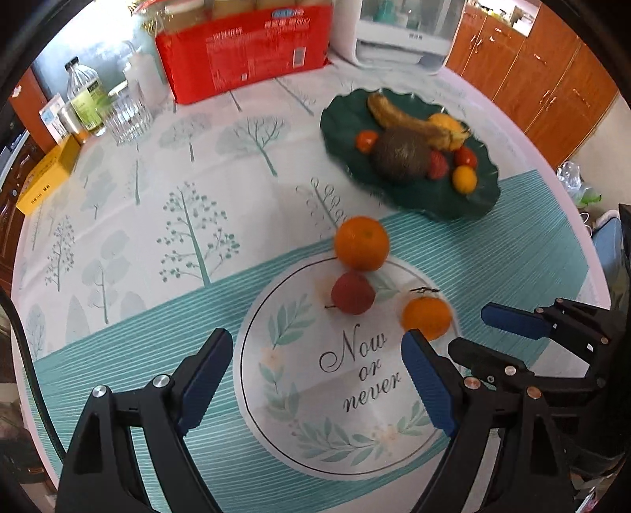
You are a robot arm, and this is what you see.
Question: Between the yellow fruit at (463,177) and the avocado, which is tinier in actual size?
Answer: the yellow fruit

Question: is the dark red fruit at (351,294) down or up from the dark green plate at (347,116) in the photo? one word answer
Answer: down

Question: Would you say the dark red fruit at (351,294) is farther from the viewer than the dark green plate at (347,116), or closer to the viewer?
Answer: closer

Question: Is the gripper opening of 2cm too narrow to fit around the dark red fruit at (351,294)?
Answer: yes

